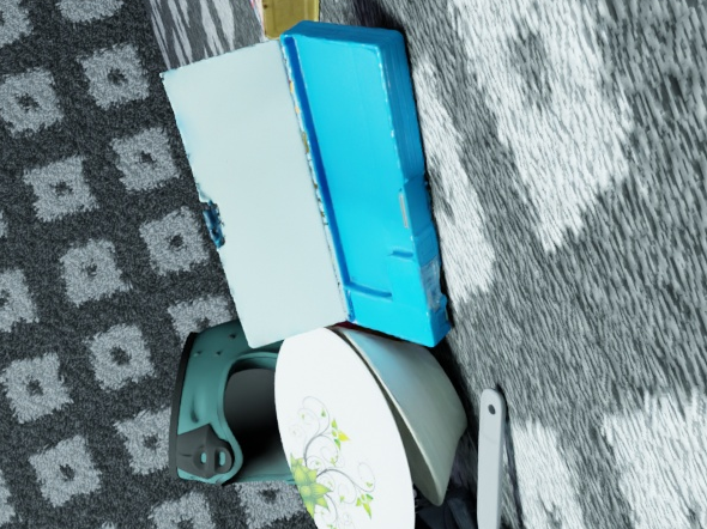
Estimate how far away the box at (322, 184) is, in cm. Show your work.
Endpoints: (301, 21), (357, 327)
Actual size ≈ 22.9 cm
Size in the image = √((357 - 301)² + (327 - 21)²) = 311 px
Focal length ≈ 1100 px
Depth = focal length × actual size / size in the image = 1100 × 22.9 / 311 = 81.0 cm
